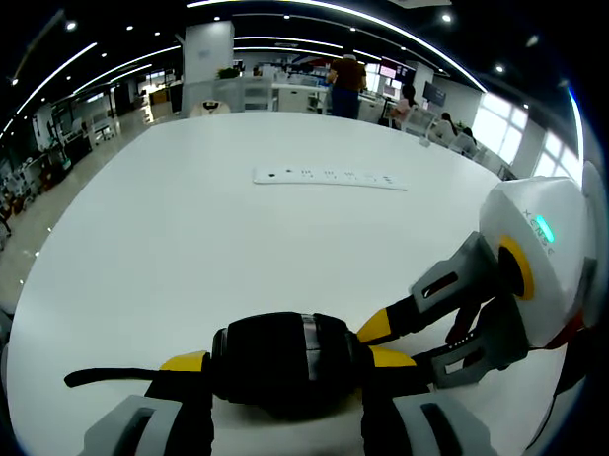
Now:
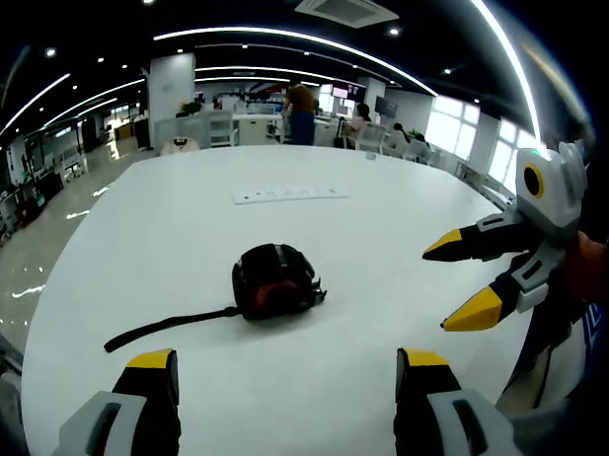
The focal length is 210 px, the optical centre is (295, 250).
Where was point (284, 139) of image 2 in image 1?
[326, 112]
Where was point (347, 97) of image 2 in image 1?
[395, 77]
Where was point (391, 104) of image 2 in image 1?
[440, 91]
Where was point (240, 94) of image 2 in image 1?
[282, 65]
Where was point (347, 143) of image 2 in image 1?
[393, 125]
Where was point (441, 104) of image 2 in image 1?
[490, 101]
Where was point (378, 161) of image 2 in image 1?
[433, 150]
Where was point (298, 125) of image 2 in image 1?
[342, 100]
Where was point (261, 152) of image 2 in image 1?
[299, 120]
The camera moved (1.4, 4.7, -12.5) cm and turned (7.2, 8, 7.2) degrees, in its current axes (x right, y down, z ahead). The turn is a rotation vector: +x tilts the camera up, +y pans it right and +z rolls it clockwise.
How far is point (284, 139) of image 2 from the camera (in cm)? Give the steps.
Same point in image 1: (326, 112)
Lens distortion: too large to triangulate
Estimated depth ≈ 291.1 cm
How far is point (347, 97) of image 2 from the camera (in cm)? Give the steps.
Same point in image 1: (395, 77)
Lens distortion: too large to triangulate
Estimated depth ≈ 284.2 cm
